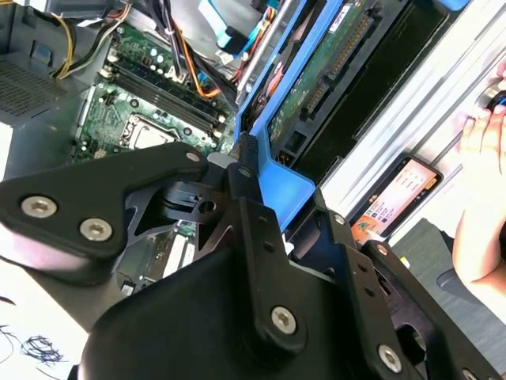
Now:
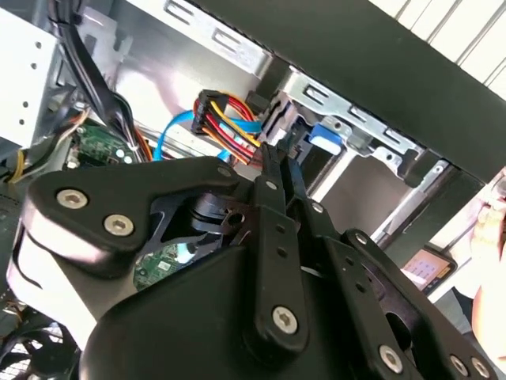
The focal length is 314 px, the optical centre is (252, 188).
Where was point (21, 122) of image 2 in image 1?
out of view
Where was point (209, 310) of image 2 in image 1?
on the gripper
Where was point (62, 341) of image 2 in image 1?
hidden
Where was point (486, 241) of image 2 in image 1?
[472, 149]
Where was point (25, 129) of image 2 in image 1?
out of view
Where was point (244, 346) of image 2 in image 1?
on the gripper
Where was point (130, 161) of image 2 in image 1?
[161, 60]
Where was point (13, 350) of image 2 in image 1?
hidden
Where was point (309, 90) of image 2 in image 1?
out of view
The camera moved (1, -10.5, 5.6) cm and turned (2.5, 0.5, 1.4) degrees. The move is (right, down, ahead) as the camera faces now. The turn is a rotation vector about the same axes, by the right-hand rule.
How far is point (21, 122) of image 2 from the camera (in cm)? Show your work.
In image 1: out of view, so can't triangulate
Depth ~ 15.6 cm
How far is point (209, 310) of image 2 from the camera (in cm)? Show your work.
In image 1: it moves with the camera, so can't triangulate
Depth ~ 6.7 cm
